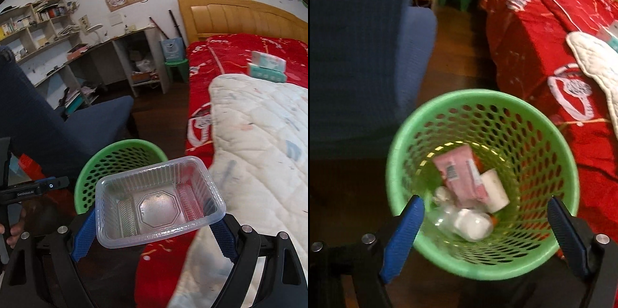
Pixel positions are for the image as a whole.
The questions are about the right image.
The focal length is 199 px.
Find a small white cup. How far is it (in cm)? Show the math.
Pixel: (495, 186)
Endpoints: (484, 172), (500, 210)
Span in pixels = √((500 − 484)² + (210 − 172)²) = 41 px
Physical span ≈ 8.7 cm
Depth = focal length × physical span ÷ span in pixels = 199 × 8.7 ÷ 41 = 42.2 cm
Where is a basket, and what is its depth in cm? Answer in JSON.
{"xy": [420, 118], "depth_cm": 24.9}
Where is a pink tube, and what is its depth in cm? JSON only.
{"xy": [460, 176], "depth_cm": 37.5}
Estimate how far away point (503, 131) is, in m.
0.368
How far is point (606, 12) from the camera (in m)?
1.002
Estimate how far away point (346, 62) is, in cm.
12.1
